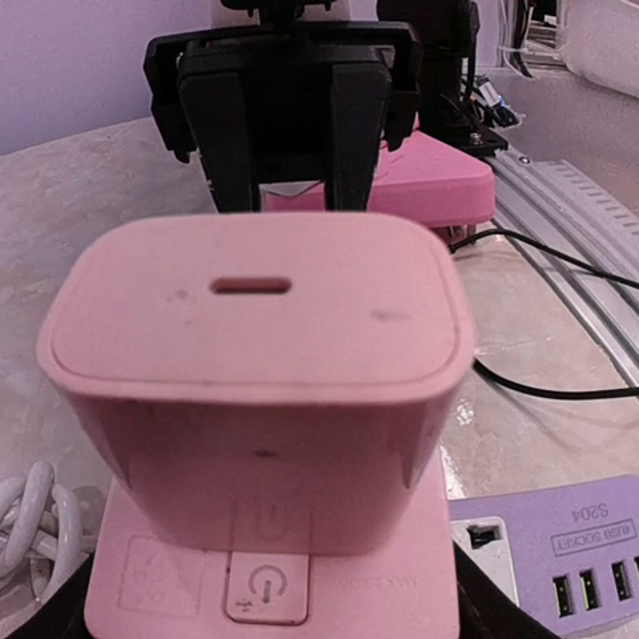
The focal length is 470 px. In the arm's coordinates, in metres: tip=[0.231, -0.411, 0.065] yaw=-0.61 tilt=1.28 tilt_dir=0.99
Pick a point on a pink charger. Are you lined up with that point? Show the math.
Pink charger: at (257, 346)
Going straight down, the gripper lands at: (270, 553)
Gap right in the picture: about 0.006 m, after correcting for the viewing angle (in raw pixels, the point is left of the landing spot)
Gap up in the picture: about -0.004 m
Picture right, in the arm's axes = (cos(yaw), sin(yaw)) = (cos(-0.61), sin(-0.61)) = (0.820, -0.573)
Picture up, in the arm's axes = (-sin(yaw), cos(yaw)) = (0.573, 0.820)
Move = gap right * picture right + gap up * picture up = 0.006 * (0.820, -0.573) + (-0.004) * (0.573, 0.820) = (0.003, -0.007) m
New position = tip + move = (0.231, -0.411) + (0.003, -0.007) = (0.234, -0.418) m
Length of the move = sqrt(0.003^2 + (-0.007)^2) = 0.008 m
Lined up (within 0.02 m)? 0.008 < 0.02, so yes
